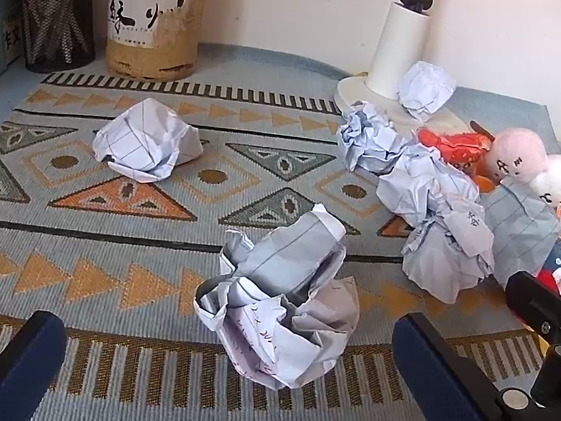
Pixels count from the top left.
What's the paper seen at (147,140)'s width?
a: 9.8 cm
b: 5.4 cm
b
